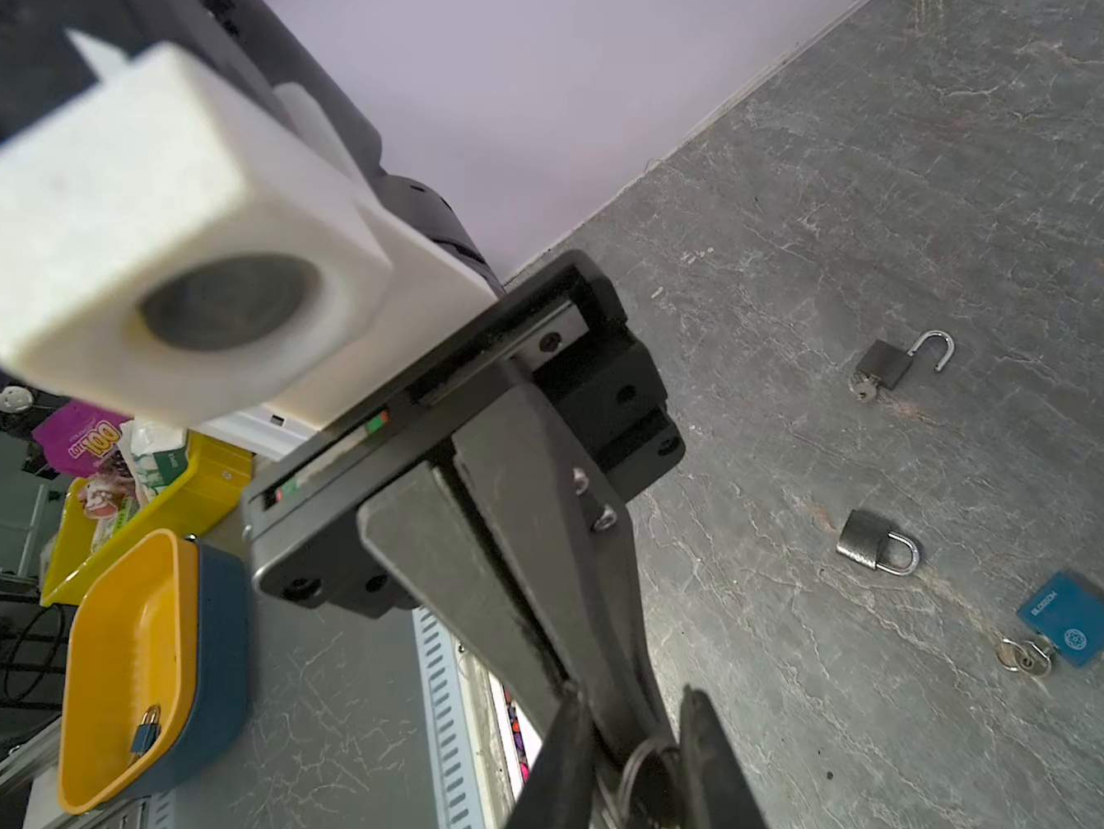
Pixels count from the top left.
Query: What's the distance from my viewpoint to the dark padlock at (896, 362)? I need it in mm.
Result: 436 mm
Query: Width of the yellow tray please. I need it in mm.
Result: 207 mm
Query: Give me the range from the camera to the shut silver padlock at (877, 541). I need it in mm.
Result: 386 mm
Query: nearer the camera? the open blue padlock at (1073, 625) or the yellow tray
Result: The open blue padlock
